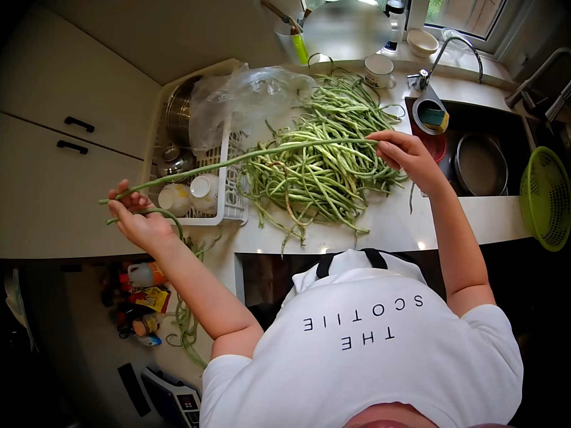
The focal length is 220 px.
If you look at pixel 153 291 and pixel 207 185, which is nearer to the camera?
pixel 207 185

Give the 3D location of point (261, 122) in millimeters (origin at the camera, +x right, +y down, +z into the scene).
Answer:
(-84, -306, 683)

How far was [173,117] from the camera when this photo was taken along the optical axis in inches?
24.99

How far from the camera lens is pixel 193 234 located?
2.326ft

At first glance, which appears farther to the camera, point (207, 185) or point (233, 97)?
point (207, 185)

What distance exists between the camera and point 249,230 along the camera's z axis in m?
0.652

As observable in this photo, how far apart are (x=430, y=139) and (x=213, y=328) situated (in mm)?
919

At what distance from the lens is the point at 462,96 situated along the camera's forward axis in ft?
1.585

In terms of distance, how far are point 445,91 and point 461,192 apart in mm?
403

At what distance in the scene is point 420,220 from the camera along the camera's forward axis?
0.519m

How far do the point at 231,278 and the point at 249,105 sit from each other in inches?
20.10

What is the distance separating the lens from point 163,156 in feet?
2.021

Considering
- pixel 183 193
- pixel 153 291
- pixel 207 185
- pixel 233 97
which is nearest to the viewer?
pixel 233 97

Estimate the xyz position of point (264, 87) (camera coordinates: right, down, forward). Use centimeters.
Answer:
(-5.3, -30.3, 46.2)

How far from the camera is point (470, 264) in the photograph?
0.268 metres

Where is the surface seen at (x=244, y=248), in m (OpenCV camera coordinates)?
(-0.125, 0.103, 0.652)

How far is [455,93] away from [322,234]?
66.9 cm

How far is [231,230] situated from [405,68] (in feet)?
2.596

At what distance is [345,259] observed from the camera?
461mm

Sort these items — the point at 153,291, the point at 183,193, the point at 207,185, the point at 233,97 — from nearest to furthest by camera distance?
the point at 233,97, the point at 207,185, the point at 183,193, the point at 153,291

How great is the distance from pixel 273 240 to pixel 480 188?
761 millimetres

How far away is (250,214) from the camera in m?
0.653
